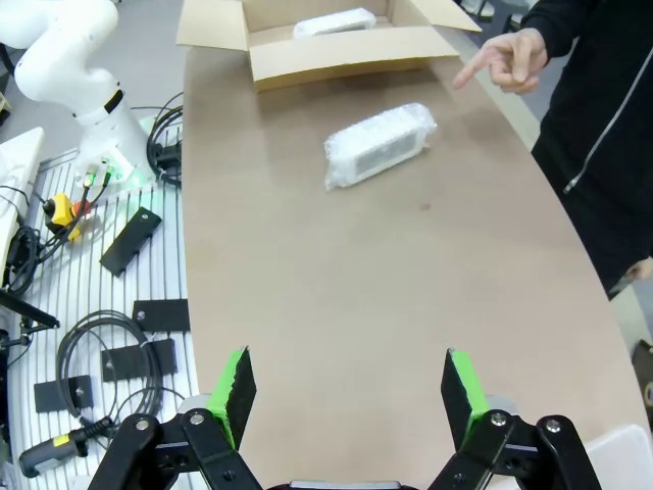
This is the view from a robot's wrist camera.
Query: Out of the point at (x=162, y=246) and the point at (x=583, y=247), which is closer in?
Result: The point at (x=583, y=247)
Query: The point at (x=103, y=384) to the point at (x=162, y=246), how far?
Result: 0.291 m
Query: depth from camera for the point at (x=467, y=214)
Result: 0.523 m
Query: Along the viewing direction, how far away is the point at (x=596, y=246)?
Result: 0.559 m
